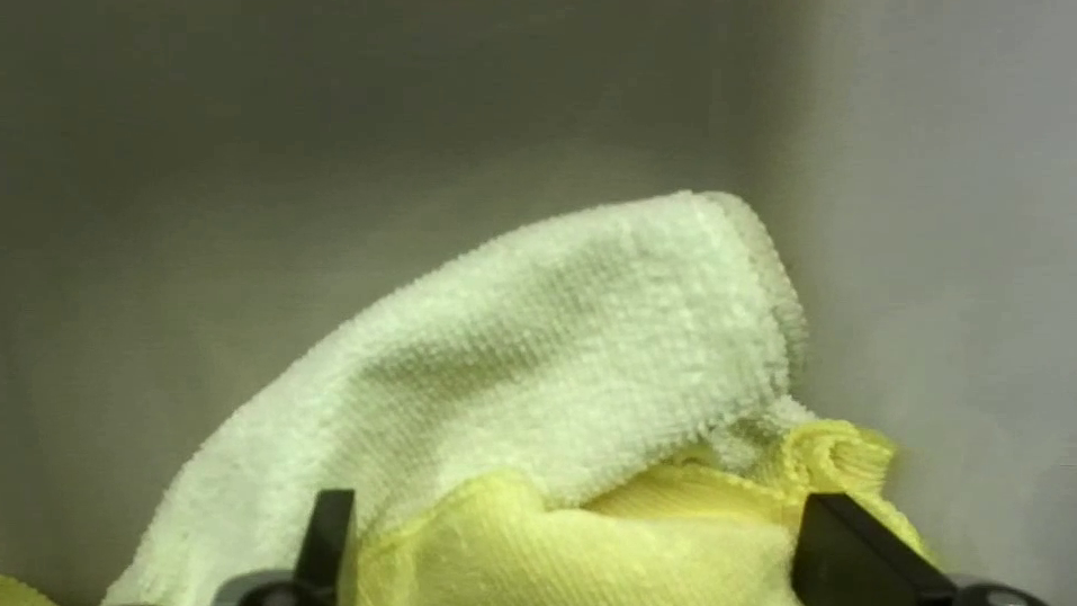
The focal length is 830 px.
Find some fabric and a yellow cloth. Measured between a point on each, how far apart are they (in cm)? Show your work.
Fabric: pixel (598, 341), depth ≈ 16.6 cm
Yellow cloth: pixel (613, 597), depth ≈ 15.8 cm
Gap in the image plane ≈ 5.0 cm
Depth gap = 16.6 - 15.8 = 0.8 cm
Distance = √(gap in the image plane² + depth gap²) = √(5.0² + 0.8²) = 5.1 cm
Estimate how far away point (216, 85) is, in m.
0.182
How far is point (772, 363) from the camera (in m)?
0.160
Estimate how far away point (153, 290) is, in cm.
20.1
